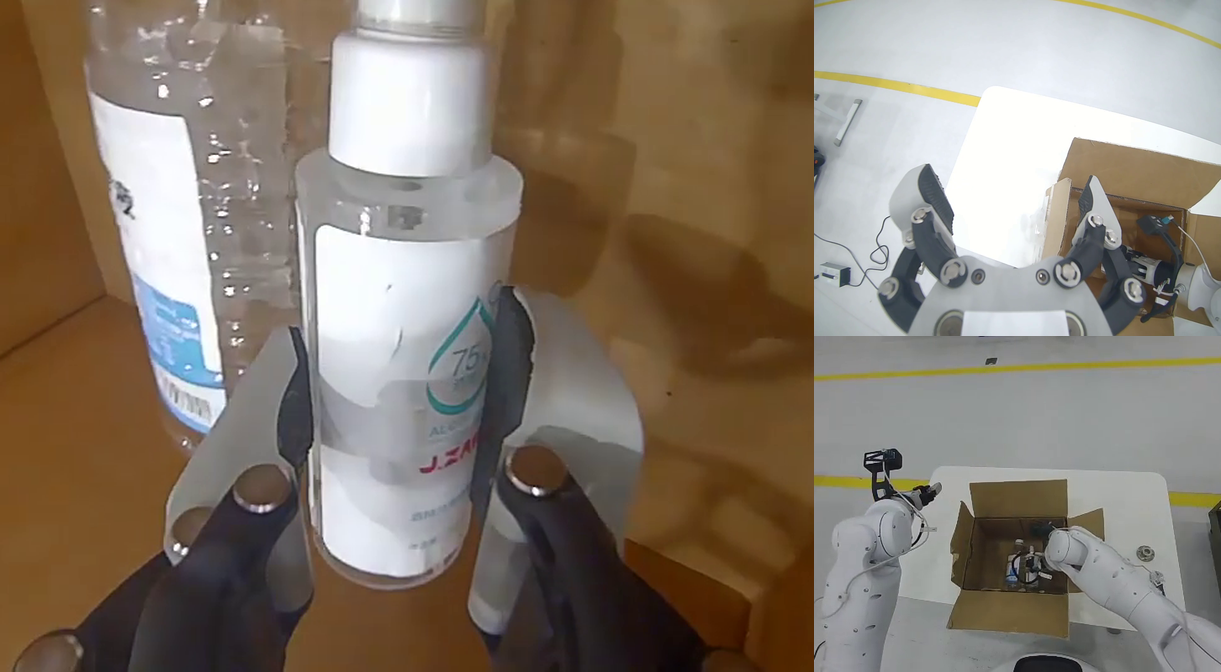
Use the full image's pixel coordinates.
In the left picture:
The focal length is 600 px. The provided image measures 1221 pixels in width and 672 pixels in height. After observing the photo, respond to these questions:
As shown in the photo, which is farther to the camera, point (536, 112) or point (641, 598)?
point (536, 112)

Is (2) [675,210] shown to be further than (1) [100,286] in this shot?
No

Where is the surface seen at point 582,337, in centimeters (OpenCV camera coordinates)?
(3.1, 0.1, 10.9)

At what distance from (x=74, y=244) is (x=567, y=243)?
205mm

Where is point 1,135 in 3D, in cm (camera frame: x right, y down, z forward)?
(-14.4, -7.0, 20.8)

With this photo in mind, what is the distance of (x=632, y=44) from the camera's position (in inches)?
4.49

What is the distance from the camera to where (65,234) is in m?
0.24

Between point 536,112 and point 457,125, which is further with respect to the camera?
point 536,112

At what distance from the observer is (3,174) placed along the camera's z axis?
212 mm

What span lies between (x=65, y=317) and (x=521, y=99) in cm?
21.5

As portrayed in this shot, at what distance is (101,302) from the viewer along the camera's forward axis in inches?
10.37

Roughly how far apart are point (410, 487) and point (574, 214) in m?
0.07

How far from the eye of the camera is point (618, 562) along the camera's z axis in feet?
0.24

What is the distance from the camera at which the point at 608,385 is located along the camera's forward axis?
101 mm

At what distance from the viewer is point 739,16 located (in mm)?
103

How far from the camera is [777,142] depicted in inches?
4.34

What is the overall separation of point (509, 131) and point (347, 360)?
0.217 feet
